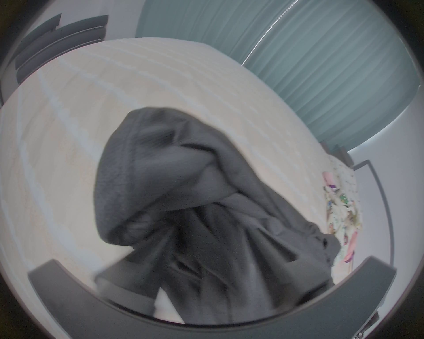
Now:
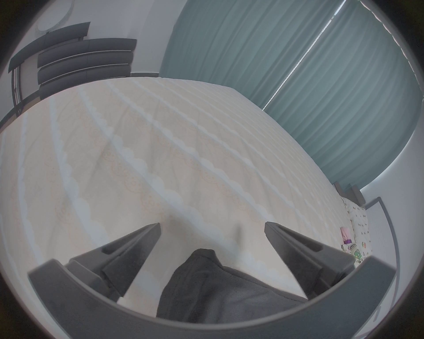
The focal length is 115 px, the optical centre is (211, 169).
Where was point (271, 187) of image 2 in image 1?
[211, 93]
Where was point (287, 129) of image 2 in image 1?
[269, 84]
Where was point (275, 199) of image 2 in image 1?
[214, 100]
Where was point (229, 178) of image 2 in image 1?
[160, 79]
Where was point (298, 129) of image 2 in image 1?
[280, 84]
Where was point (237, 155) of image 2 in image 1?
[178, 71]
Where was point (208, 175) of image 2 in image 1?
[141, 76]
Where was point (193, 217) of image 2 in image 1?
[117, 92]
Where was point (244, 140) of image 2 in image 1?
[194, 67]
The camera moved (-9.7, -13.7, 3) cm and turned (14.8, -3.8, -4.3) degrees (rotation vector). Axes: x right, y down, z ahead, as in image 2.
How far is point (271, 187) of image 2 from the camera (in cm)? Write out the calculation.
Match in image 1: (211, 93)
Lens distortion: too large to triangulate
Estimated depth ≈ 22.0 cm
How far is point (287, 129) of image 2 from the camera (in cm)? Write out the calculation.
Match in image 1: (269, 84)
Lens distortion: too large to triangulate
Estimated depth ≈ 109.1 cm
